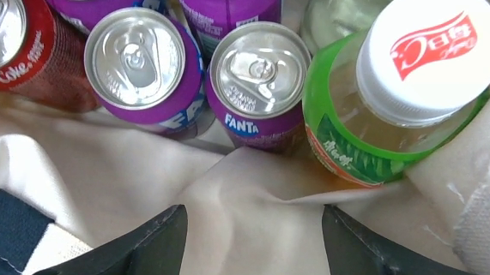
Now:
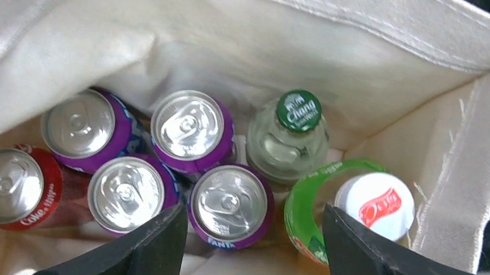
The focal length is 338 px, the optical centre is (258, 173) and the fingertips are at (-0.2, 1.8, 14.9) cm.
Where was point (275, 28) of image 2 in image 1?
out of view
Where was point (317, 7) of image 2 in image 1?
out of view
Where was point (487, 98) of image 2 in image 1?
out of view
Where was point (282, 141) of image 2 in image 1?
out of view
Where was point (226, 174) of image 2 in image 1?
[262, 34]
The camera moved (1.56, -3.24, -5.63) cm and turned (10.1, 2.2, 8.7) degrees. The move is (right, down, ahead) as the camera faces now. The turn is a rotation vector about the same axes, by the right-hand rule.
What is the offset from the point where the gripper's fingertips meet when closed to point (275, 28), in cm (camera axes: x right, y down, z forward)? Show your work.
Same point in image 1: out of view, so can't triangulate
Estimated depth ≈ 17.6 cm
Right of the camera = (x − centre x) × depth ÷ focal length = (275 − 258) × 17.6 ÷ 338 = 0.9 cm
Down from the camera = (y − centre y) × depth ÷ focal length = (28 − 173) × 17.6 ÷ 338 = -7.6 cm
Offset = (right, down, depth) − fingertips = (0.9, -7.6, 17.6) − (-0.2, 1.8, 14.9) = (1.1, -9.4, 2.7) cm
Between the fingers? no
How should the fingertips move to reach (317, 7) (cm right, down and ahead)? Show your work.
Same point in image 1: out of view, so can't triangulate
Estimated depth ≈ 15.0 cm
Right of the camera = (x − centre x) × depth ÷ focal length = (317 − 258) × 15.0 ÷ 338 = 2.6 cm
Down from the camera = (y − centre y) × depth ÷ focal length = (7 − 173) × 15.0 ÷ 338 = -7.4 cm
Offset = (right, down, depth) − fingertips = (2.6, -7.4, 15.0) − (-0.2, 1.8, 14.9) = (2.8, -9.2, 0.1) cm
Between the fingers? no
